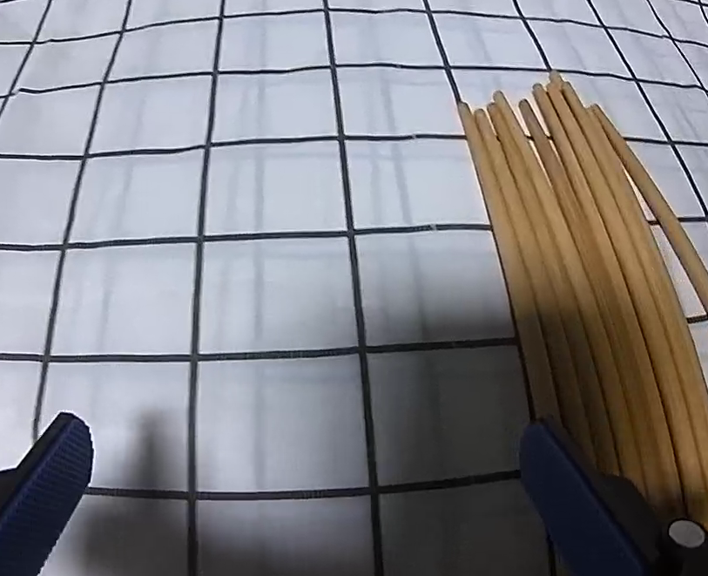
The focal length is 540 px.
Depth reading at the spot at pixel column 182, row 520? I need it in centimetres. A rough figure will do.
12 centimetres

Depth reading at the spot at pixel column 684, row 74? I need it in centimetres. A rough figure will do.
22 centimetres

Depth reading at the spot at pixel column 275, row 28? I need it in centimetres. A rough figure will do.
21 centimetres

